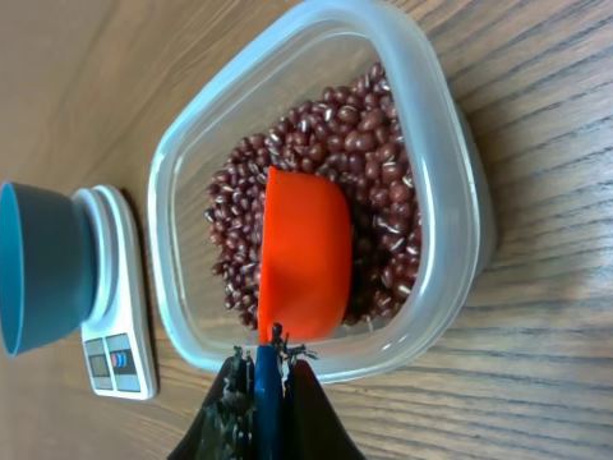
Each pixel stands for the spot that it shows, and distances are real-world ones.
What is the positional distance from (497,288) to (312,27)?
115 mm

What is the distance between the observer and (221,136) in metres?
0.19

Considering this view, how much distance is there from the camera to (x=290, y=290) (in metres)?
0.13

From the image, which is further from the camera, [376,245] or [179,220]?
[179,220]

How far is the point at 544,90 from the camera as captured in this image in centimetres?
14.9

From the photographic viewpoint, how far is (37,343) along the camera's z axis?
1.168 feet

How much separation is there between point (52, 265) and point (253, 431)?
34.4 centimetres

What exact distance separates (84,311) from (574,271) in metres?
0.38

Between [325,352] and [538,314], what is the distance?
77 mm

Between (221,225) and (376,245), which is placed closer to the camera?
(376,245)

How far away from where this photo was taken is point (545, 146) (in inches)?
5.84

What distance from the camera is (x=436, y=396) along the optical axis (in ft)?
0.58

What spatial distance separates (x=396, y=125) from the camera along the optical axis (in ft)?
0.47

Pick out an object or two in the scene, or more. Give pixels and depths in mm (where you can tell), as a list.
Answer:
- beans [376, 134]: 149 mm
- scale [118, 345]: 389 mm
- clear container [452, 179]
- orange-red scoop [307, 249]: 136 mm

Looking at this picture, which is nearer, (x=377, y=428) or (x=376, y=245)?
(x=376, y=245)

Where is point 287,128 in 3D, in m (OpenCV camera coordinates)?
(-0.008, -0.045, 0.183)

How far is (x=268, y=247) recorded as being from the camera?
13.4 centimetres

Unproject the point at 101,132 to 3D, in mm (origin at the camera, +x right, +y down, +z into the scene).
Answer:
(-250, -119, 487)
